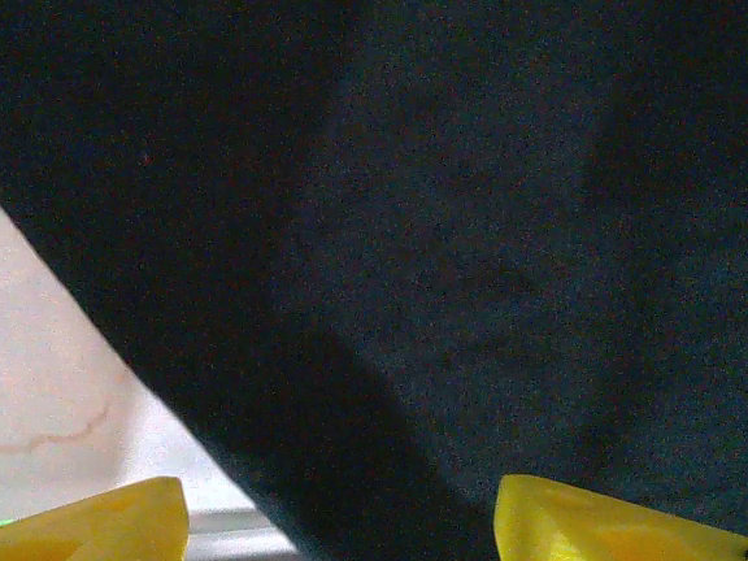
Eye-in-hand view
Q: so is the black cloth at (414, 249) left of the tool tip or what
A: nope
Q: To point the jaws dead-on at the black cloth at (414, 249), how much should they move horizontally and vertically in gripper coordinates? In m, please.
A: right by 0.015 m, up by 0.037 m
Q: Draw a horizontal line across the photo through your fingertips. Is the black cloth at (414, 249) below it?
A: nope
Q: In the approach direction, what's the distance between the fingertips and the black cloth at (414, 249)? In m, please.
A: around 0.033 m
